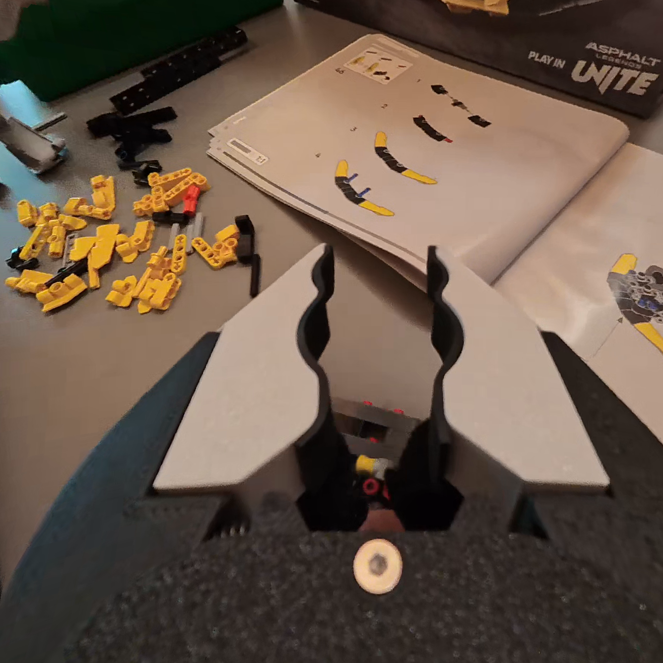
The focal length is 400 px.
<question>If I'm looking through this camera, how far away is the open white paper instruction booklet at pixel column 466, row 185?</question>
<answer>9.4 in</answer>
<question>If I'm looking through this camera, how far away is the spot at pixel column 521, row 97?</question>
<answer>10.8 in</answer>
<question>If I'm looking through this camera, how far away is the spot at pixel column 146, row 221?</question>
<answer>11.4 in</answer>
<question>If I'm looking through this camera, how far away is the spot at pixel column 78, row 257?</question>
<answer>11.2 in</answer>
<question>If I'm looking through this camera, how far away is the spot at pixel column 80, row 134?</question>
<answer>14.5 in</answer>
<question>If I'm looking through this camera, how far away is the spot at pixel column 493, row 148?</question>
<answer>10.0 in</answer>
